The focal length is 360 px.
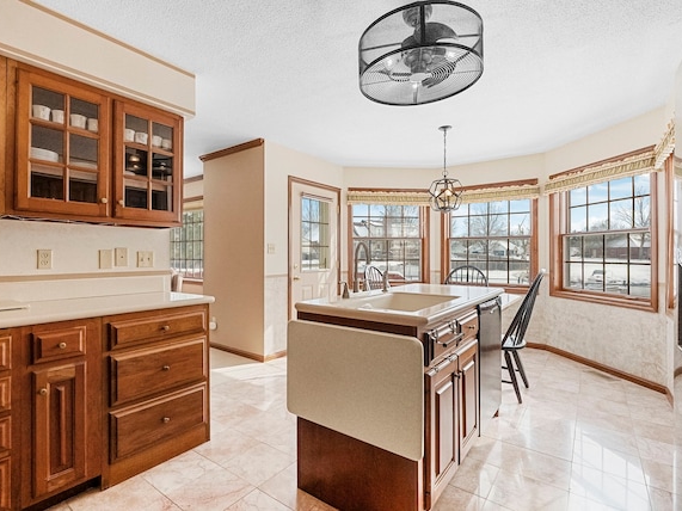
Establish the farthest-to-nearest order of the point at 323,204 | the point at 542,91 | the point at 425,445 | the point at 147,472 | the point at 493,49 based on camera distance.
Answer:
the point at 323,204 > the point at 542,91 > the point at 493,49 > the point at 147,472 > the point at 425,445

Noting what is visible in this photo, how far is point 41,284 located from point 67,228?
1.17 feet

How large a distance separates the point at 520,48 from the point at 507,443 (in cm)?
250

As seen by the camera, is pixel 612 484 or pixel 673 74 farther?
pixel 673 74

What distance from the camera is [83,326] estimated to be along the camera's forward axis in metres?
1.68

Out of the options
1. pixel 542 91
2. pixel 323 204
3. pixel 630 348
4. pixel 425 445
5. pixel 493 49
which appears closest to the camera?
pixel 425 445

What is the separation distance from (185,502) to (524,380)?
273 cm

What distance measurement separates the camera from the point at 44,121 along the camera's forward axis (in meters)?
1.84

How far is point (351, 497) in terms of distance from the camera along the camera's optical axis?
166 centimetres

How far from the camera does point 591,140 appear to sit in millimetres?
4019

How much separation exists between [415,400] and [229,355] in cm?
329

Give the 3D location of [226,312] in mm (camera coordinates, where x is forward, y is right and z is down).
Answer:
(4342, -1409, 693)

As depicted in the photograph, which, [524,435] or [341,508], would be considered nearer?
[341,508]

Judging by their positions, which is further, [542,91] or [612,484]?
[542,91]

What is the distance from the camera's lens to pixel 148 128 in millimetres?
2307

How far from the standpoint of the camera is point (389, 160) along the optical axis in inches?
198

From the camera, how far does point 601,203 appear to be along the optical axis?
3.99 m

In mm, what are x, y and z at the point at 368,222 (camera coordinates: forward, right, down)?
(5405, 401, -492)

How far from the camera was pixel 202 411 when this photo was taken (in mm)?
2218

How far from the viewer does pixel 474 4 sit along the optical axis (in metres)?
1.90

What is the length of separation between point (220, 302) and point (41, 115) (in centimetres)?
288

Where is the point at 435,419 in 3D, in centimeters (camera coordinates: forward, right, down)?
(158, 41, 71)

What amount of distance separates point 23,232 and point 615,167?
486 cm
